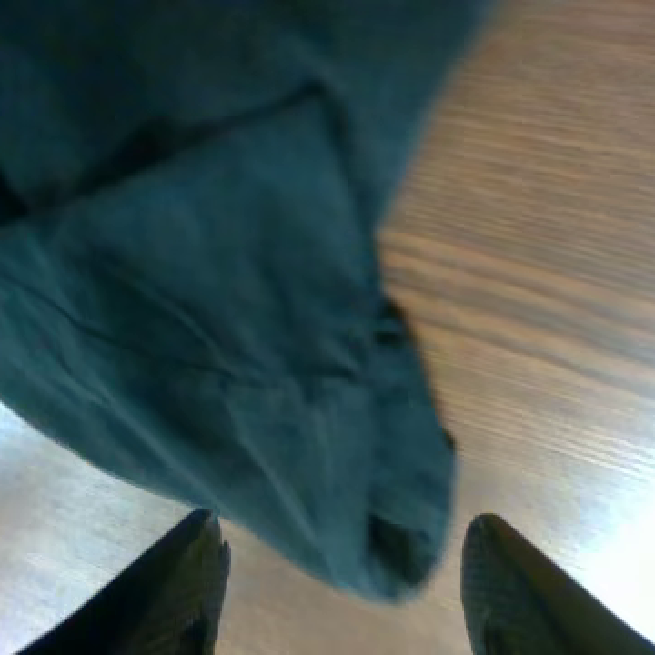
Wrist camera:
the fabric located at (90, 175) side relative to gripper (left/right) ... Left.
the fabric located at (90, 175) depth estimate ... 0.210 m.
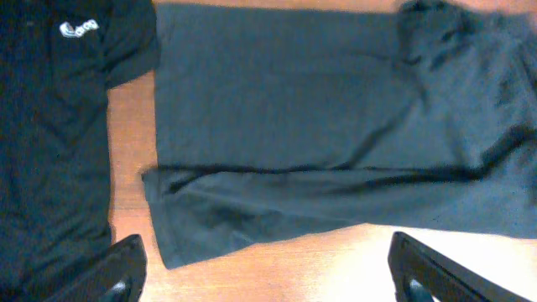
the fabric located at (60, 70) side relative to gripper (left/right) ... Left.
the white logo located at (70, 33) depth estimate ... 0.358 m.
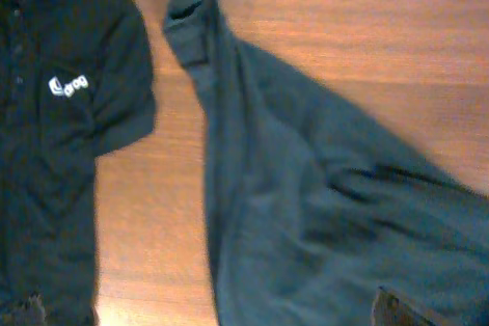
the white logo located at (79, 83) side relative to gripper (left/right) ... Left.
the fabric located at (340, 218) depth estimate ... 0.371 m.
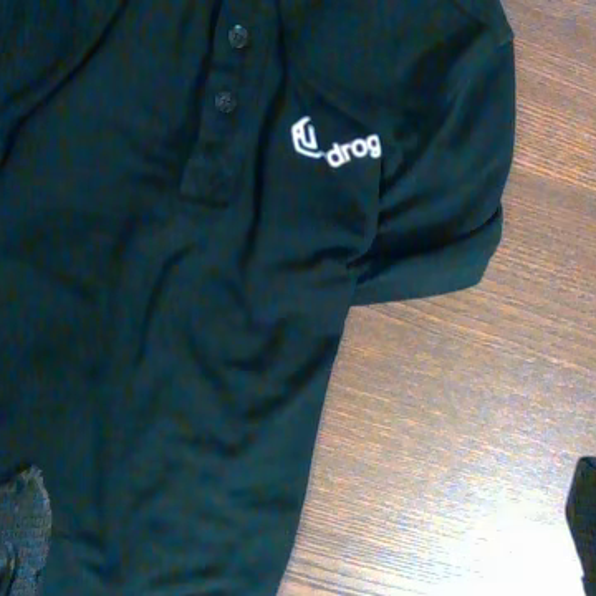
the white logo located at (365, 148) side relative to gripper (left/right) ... Right.
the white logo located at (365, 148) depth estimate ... 0.283 m.
